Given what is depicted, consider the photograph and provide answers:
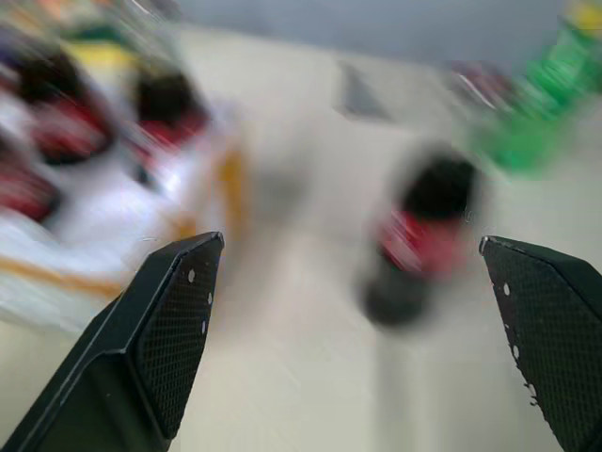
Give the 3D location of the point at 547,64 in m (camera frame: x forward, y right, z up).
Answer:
(0.333, 0.228, 0.146)

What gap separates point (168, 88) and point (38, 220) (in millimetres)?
110

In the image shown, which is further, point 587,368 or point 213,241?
point 213,241

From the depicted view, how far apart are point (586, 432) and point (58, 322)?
0.254 m

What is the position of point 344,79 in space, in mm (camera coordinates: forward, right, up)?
(552, 72, 217)

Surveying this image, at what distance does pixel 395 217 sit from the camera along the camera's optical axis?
218 mm

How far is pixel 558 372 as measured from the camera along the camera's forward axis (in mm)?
70

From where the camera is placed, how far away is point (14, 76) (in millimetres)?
224

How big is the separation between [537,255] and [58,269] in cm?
19.7

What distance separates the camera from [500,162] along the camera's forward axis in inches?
15.59

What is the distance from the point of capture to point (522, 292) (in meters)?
0.083

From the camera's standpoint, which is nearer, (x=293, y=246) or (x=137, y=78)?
(x=137, y=78)

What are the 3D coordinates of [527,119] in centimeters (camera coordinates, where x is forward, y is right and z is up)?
(35.4, 22.2, 10.2)

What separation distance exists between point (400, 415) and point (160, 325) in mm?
216

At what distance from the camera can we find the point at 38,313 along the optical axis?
0.218 metres

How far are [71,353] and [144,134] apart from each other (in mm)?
203

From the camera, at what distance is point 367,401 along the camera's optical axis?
23.7 centimetres

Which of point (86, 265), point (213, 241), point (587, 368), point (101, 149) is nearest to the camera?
point (587, 368)

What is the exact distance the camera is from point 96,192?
0.828 ft

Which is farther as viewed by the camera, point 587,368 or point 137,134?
point 137,134

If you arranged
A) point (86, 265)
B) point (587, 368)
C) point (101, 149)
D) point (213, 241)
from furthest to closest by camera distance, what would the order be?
point (101, 149) > point (86, 265) > point (213, 241) > point (587, 368)

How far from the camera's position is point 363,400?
238mm

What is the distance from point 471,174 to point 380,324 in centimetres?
13.1
